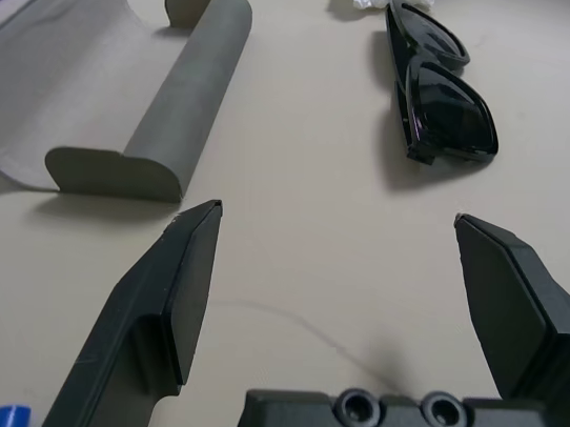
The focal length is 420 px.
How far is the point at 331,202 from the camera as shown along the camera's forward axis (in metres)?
0.190

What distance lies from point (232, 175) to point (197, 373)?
0.307 feet

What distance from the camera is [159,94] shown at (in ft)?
0.641

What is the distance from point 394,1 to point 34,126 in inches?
8.91

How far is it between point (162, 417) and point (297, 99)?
17.3 centimetres

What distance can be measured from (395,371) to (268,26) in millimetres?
244

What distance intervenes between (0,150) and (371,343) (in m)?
0.180

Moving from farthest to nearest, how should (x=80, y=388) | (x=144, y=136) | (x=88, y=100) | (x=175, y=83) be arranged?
1. (x=88, y=100)
2. (x=175, y=83)
3. (x=144, y=136)
4. (x=80, y=388)

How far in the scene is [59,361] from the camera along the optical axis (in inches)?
5.78

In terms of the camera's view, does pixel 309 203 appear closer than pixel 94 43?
Yes

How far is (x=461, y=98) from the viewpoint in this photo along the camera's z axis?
0.214m

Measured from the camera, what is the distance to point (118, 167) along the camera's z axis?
0.575ft

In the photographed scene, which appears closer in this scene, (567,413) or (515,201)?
(567,413)

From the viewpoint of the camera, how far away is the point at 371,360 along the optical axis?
14.5 cm

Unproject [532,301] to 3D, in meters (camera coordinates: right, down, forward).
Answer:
(0.051, 0.018, 0.082)

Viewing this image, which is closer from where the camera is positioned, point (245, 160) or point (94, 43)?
point (245, 160)

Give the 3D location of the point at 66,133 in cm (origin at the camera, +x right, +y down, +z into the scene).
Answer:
(-11.4, -4.2, 21.9)

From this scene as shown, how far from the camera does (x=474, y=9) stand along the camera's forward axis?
0.305 meters

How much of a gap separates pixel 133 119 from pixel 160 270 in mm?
162

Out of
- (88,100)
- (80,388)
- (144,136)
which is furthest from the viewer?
(88,100)

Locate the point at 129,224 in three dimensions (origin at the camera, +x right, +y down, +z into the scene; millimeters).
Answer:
(-68, 5, 183)

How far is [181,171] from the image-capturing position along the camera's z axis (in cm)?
18.0

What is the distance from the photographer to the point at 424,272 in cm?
16.6
